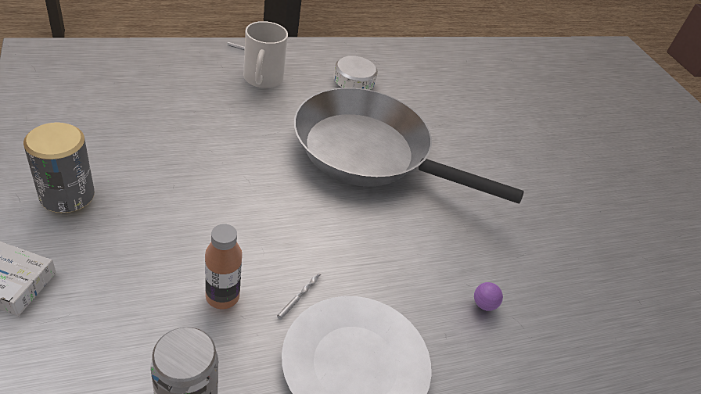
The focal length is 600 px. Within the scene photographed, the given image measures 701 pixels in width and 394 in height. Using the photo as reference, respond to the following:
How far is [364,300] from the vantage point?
2.652 feet

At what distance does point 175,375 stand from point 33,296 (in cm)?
30.4

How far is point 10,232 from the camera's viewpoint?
811 mm

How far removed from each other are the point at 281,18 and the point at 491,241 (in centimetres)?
195.0

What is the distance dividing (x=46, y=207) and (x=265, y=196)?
309 mm

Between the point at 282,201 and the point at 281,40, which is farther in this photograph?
the point at 281,40

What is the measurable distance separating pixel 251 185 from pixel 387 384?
384 mm

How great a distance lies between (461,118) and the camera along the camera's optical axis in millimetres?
1176

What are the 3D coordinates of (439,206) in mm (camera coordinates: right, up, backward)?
(146, -16, -986)

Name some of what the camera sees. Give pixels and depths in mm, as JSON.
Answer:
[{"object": "mug", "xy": [264, 55], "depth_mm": 1089}, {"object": "jar", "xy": [185, 363], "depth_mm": 562}, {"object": "can", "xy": [355, 73], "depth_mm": 1164}]

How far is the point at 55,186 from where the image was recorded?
2.650 ft

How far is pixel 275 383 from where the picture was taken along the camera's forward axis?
0.719 meters

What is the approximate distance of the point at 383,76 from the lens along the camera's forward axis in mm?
1237

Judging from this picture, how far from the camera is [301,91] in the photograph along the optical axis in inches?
45.30

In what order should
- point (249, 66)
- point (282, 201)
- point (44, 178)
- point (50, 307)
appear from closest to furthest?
1. point (50, 307)
2. point (44, 178)
3. point (282, 201)
4. point (249, 66)

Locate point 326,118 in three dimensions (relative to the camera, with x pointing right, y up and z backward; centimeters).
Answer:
(-4.4, 14.4, -109.8)

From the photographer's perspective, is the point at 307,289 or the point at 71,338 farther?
the point at 307,289

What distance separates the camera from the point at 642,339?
0.859 meters
